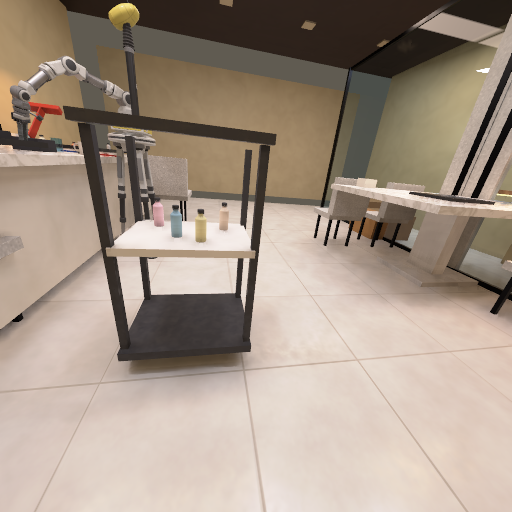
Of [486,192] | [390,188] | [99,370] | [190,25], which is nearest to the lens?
[99,370]

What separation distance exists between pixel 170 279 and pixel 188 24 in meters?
4.705

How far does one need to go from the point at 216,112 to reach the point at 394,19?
4050 millimetres

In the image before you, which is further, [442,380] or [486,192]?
[486,192]

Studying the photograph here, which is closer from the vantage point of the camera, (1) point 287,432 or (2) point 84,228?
(1) point 287,432

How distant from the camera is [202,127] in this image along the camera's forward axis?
622 mm

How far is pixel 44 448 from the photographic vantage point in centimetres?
69.4

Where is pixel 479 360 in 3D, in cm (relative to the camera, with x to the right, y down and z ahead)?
(125.0, 58.4, 122.5)

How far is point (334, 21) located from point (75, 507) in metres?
5.334

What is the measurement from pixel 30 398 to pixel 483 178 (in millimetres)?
3564

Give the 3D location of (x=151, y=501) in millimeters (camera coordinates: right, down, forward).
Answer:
(-291, 684, 610)

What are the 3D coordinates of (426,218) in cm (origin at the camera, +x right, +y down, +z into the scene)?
(173.2, -38.1, 222.5)

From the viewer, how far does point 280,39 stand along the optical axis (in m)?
3.958

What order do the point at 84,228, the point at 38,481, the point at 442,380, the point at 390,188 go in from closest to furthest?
the point at 38,481 → the point at 442,380 → the point at 84,228 → the point at 390,188

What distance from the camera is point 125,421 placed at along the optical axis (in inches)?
30.90

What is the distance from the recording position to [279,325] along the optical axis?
1337mm

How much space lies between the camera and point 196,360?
104.9 cm

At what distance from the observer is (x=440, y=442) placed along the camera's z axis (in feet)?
2.687

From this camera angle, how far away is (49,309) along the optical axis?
1.276m

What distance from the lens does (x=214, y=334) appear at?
1.053 m

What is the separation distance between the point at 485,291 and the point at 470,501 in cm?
206.6

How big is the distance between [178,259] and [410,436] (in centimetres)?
191.1

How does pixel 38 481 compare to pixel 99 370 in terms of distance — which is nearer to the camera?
pixel 38 481
